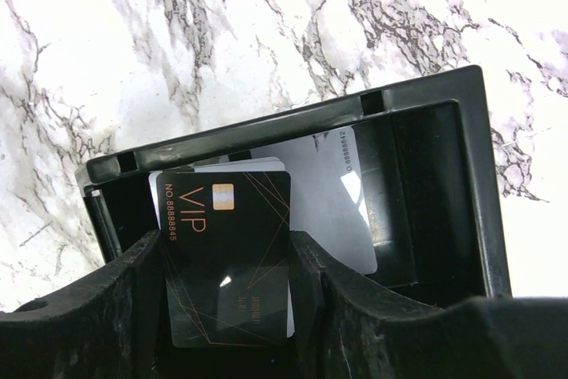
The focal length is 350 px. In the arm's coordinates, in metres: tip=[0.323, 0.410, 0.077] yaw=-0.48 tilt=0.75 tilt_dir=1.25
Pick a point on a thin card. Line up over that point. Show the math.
Thin card: at (223, 208)
Spot straight below the gripper: (228, 237)
Offset right in the picture ≈ 0.000 m
Offset up in the picture ≈ 0.013 m
Picture right, in the arm's axes = (cos(yaw), sin(yaw)) = (cos(-0.48), sin(-0.48)) = (0.887, -0.462)
Picture up, in the arm's axes = (-sin(yaw), cos(yaw)) = (0.462, 0.887)
Move = offset right · picture right + offset up · picture up = 0.000 · (0.887, -0.462) + 0.013 · (0.462, 0.887) = (0.006, 0.012) m
Target = tip + move = (0.323, 0.410) + (0.006, 0.012) = (0.329, 0.422) m
Distance to move = √(0.006² + 0.012²) = 0.013 m
Already lined up (within 0.02 m)? 0.013 < 0.02, so yes
